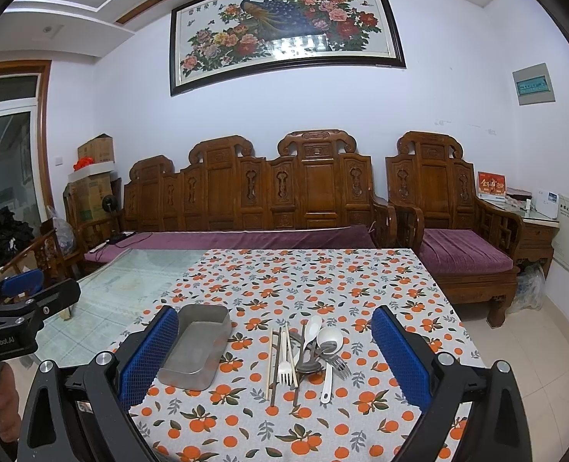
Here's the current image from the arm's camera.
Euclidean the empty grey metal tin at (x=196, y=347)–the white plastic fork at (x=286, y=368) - 20.9 cm.
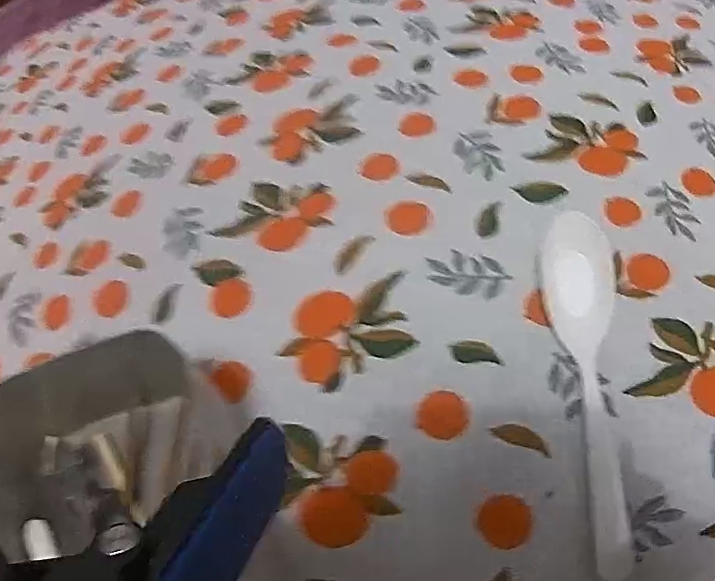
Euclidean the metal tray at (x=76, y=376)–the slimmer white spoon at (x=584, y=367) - 21.0 cm.
